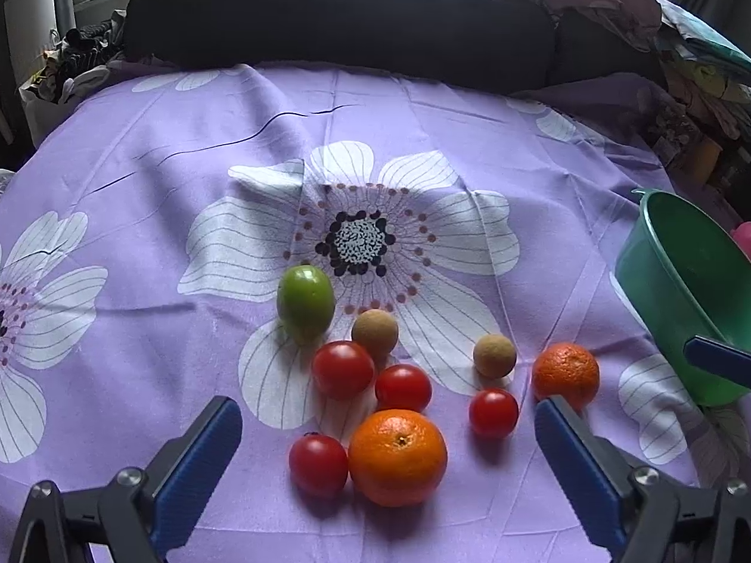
Which object, the green fruit or the dark cushion, has more distance to the camera?
[a] the green fruit
[b] the dark cushion
[b] the dark cushion
what's the real distance the purple flowered tablecloth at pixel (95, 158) to the green fruit at pixel (304, 301)
[a] 30.3 cm
[b] 49.5 cm
[a] 30.3 cm
How broad is the green fruit?
[a] 5.0 cm
[b] 3.3 cm
[b] 3.3 cm
Guess how far the purple flowered tablecloth is from the lens.
[a] 3.6 cm
[b] 13.4 cm
[c] 25.9 cm
[d] 6.9 cm
[c] 25.9 cm
